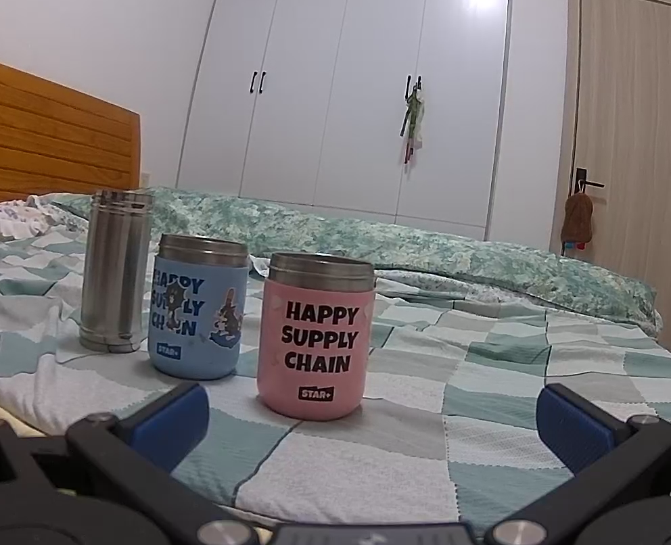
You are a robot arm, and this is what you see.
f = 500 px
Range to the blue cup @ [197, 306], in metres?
0.378 m, roughly.

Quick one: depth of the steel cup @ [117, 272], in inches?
16.6 in from the camera.

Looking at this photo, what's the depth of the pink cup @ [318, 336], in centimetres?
Close to 32.9 cm.

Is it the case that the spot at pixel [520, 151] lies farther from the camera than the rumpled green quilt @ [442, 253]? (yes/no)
Yes

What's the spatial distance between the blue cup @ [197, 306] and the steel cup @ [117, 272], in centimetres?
~10.3 cm

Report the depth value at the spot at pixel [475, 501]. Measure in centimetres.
20.0 cm from the camera.

